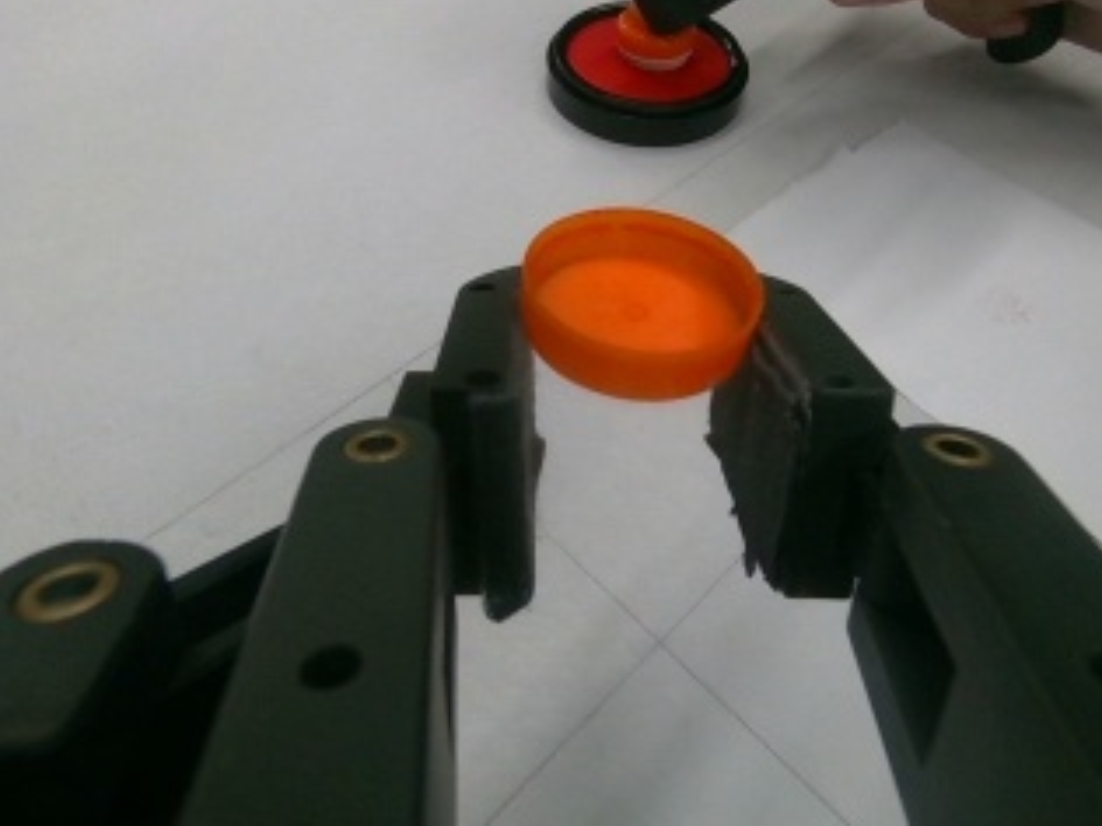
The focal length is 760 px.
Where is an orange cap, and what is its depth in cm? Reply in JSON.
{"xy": [641, 292], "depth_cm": 11.3}
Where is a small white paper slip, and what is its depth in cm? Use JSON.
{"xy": [1033, 330], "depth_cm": 21.2}
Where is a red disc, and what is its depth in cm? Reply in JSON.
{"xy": [652, 85], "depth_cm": 25.0}
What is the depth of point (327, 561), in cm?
6.4
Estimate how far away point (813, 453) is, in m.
0.09
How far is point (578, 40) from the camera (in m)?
0.26
